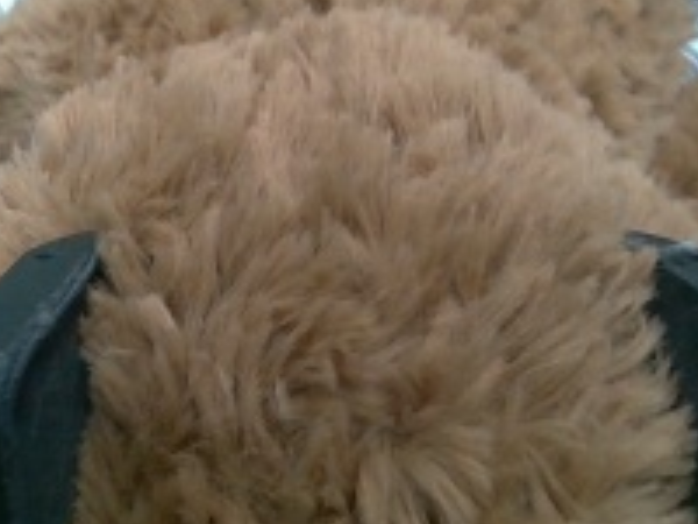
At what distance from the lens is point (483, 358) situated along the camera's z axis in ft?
0.271

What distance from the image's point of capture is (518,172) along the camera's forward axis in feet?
0.299

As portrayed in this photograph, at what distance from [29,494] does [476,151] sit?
61 mm

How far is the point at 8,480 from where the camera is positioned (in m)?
0.065

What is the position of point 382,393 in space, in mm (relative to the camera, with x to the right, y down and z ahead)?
(3, 14, 81)

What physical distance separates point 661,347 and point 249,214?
49 mm

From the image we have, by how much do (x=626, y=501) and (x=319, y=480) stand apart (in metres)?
0.032

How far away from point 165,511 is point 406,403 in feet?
0.091

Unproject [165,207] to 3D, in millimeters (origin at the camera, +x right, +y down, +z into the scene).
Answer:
(-22, -6, 88)

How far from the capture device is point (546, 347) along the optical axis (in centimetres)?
8.4

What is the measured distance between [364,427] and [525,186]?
0.034 m

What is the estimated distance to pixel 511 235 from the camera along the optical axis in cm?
8.8

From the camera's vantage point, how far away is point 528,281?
8.6 cm

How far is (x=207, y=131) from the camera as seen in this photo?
9.1cm

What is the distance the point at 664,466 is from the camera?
83 mm

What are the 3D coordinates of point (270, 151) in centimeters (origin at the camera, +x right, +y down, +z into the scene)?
(-1.0, -1.3, 9.0)

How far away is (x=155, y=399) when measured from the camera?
0.266ft
